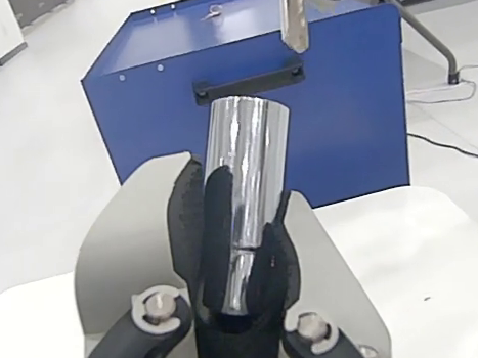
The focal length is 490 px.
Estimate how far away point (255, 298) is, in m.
0.110
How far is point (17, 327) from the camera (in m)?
0.559
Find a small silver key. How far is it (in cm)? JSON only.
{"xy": [294, 30], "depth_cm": 12.9}
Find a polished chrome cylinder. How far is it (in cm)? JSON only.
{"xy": [249, 128], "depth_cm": 12.0}
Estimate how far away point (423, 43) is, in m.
3.221
